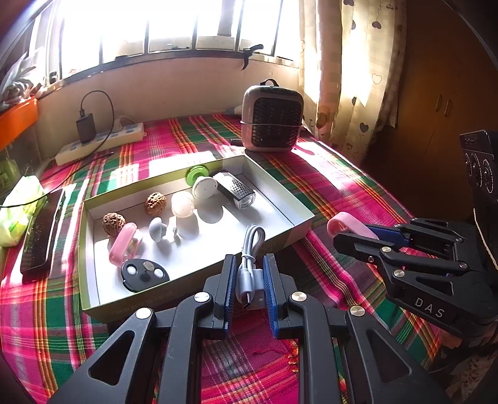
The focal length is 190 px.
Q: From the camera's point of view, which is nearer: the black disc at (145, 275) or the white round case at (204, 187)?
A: The black disc.
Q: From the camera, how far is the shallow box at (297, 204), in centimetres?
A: 21.8 cm.
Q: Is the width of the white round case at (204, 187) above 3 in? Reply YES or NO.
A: NO.
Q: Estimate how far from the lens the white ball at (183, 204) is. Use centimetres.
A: 21.1 cm.
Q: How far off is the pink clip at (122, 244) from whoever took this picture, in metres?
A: 0.156 m.
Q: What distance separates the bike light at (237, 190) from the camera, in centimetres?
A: 23.8 cm.
